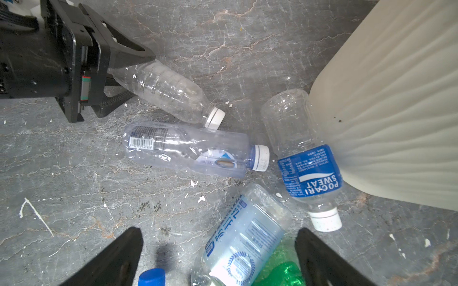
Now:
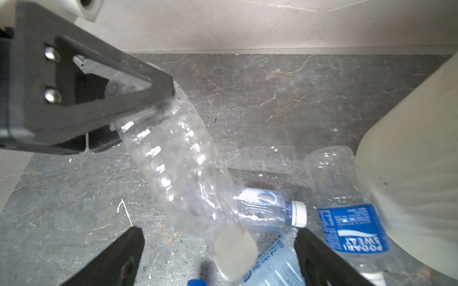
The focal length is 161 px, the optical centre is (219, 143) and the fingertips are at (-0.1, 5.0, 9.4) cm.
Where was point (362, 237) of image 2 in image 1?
[321, 178]
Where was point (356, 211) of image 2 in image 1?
[315, 153]
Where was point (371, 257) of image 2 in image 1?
[326, 196]
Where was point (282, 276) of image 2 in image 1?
[247, 237]
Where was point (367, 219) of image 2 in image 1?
[325, 159]
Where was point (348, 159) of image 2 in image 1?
[305, 101]
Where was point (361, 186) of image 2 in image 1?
[317, 128]
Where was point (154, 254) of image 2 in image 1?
[90, 257]
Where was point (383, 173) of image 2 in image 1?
[337, 111]
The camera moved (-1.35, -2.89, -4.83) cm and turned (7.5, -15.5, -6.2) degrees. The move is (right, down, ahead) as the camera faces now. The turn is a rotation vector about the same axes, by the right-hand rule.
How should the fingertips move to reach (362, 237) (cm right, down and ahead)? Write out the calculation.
Same point in image 1: (321, 178)
Lens distortion: small
Corrected for the turn = (321, 178) rotated by (-7.5, 15.5, 6.2) degrees = (397, 231)
Parallax in x = 397 - 362 = 35 px
Pixels from centre = 397 - 219 = 178 px
Depth = (focal length × move right - pixels from centre × move ahead) / parallax = (161 × (-1.35) - 178 × (-4.83)) / 35 = (-217.35 - (-859.74)) / 35 = 642.39 / 35 = 18.4 cm
Right of the camera ≈ 16.5 cm
Down from the camera ≈ 10.1 cm
Offset = (right, down, depth) - fingertips = (16.5, 10.1, 18.4) - (-0.1, 5.0, 9.4) = (16.6, 5.1, 9.0) cm
Between the fingers? no
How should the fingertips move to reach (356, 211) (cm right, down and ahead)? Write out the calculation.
Same point in image 1: (315, 153)
Lens distortion: small
Corrected for the turn = (315, 153) rotated by (-7.5, 15.5, 6.2) degrees = (388, 196)
Parallax in x = 388 - 356 = 32 px
Pixels from centre = 388 - 219 = 169 px
Depth = (focal length × move right - pixels from centre × move ahead) / parallax = (161 × (-1.35) - 169 × (-4.83)) / 32 = (-217.35 - (-816.27)) / 32 = 598.92 / 32 = 18.7 cm
Right of the camera ≈ 16.1 cm
Down from the camera ≈ 7.4 cm
Offset = (right, down, depth) - fingertips = (16.1, 7.4, 18.7) - (-0.1, 5.0, 9.4) = (16.2, 2.4, 9.3) cm
Between the fingers? no
